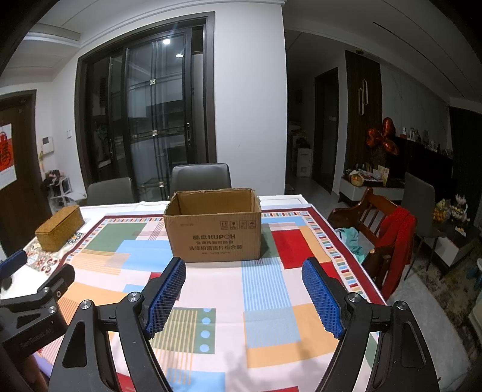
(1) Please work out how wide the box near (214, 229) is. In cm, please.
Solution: around 22.6 centimetres
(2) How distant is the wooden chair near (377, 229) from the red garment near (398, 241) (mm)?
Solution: around 185 millimetres
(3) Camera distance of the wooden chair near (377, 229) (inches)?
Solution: around 27.2 inches
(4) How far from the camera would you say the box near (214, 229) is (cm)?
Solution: around 42.3 centimetres
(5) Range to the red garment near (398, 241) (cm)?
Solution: around 51.1 centimetres
